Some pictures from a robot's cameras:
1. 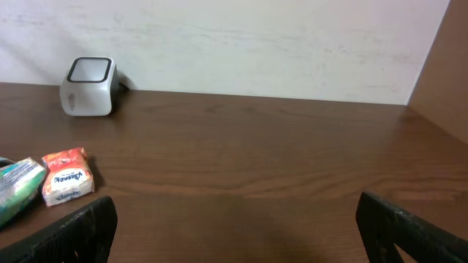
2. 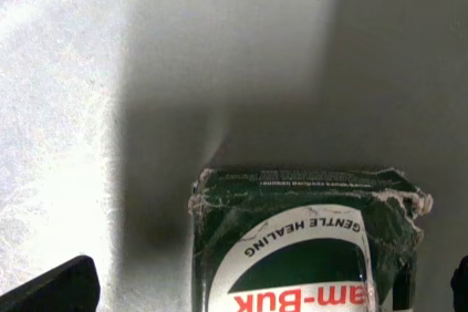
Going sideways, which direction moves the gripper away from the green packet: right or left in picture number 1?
right

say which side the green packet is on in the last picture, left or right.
right

